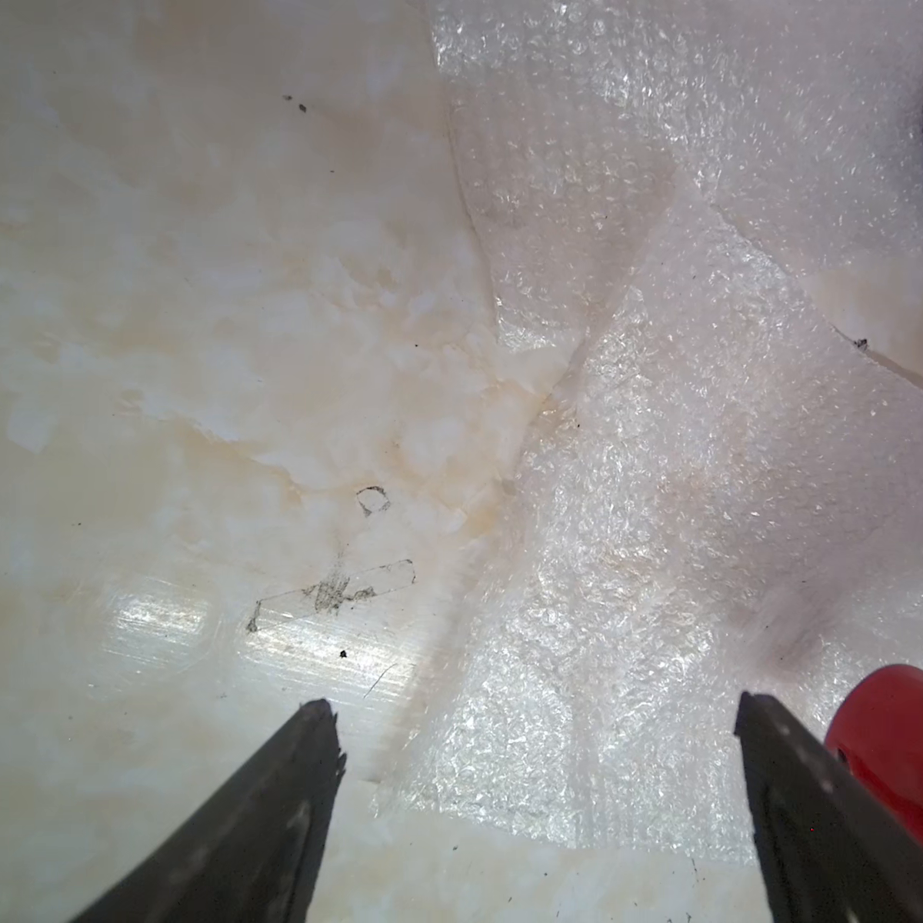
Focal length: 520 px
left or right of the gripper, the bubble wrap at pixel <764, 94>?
right

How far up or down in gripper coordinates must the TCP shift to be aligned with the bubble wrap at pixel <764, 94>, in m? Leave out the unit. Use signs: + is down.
-0.120

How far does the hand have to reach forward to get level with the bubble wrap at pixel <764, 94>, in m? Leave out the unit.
0.253

